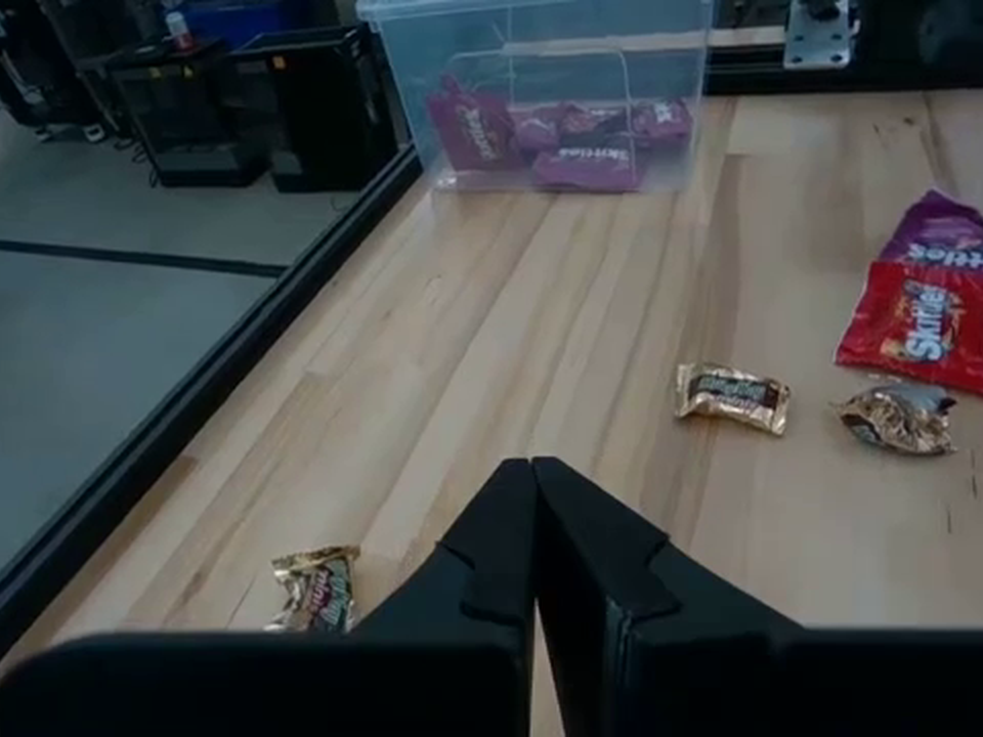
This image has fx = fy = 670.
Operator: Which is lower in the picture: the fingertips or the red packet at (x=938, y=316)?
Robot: The fingertips
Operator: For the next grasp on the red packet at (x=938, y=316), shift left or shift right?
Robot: Right
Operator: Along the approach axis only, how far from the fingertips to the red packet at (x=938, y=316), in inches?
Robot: 8.8 inches
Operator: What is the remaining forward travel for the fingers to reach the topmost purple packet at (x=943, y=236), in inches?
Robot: 10.9 inches
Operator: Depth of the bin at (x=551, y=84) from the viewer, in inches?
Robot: 18.1 inches
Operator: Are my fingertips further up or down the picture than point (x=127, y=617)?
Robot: Up
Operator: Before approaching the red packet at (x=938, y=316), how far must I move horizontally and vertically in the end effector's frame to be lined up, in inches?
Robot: 8.9 inches right, 1.2 inches down
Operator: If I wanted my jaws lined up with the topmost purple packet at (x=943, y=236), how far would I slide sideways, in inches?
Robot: 10.2 inches right
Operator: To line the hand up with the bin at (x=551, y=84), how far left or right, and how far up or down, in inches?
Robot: 2.0 inches right, 3.5 inches up
